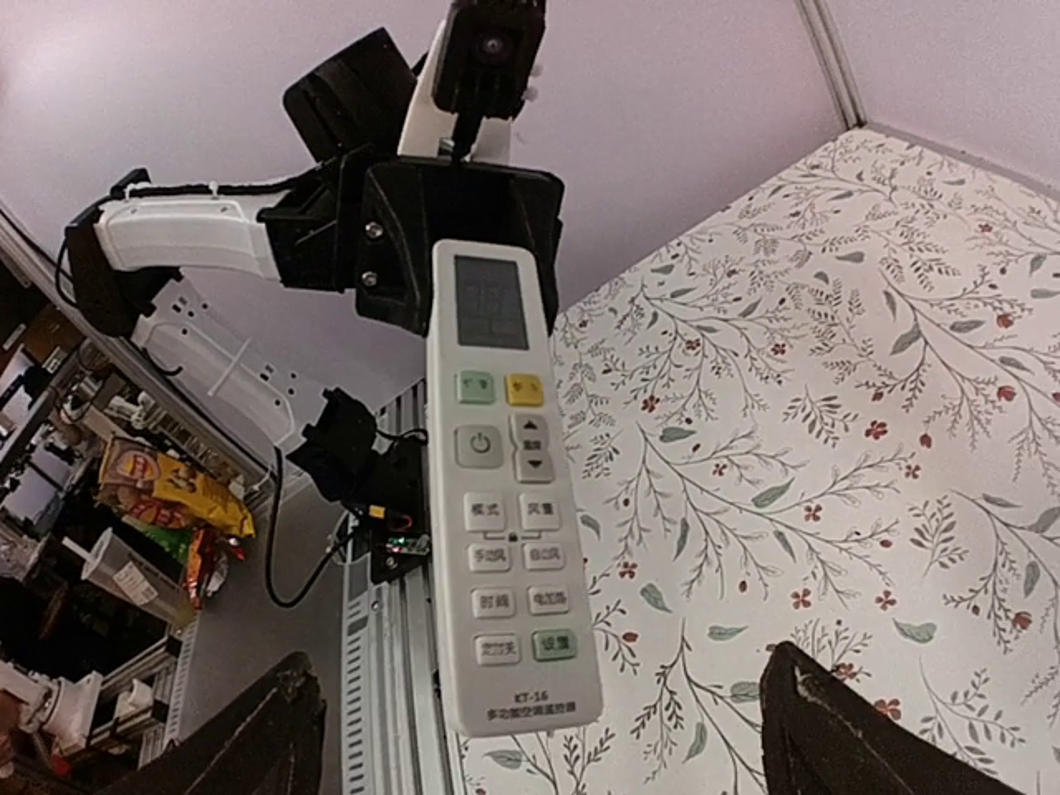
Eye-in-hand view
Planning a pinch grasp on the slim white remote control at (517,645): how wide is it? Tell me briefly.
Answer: I'd say 3.5 cm.
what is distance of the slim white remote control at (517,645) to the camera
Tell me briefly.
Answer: Maybe 11.7 cm.
